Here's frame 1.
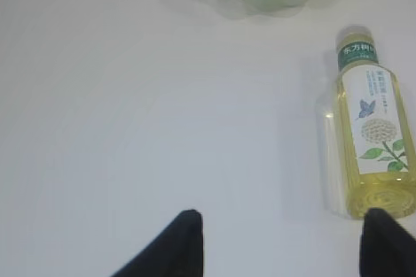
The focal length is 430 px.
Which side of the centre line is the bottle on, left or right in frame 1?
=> Right
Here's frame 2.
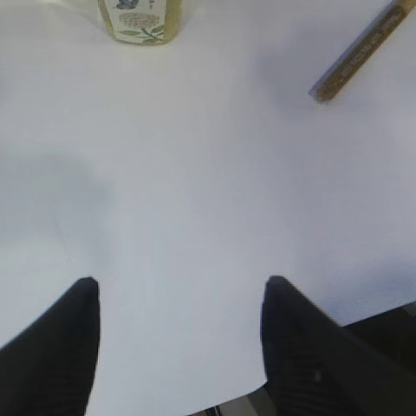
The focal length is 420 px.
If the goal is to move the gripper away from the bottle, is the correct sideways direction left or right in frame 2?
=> Right
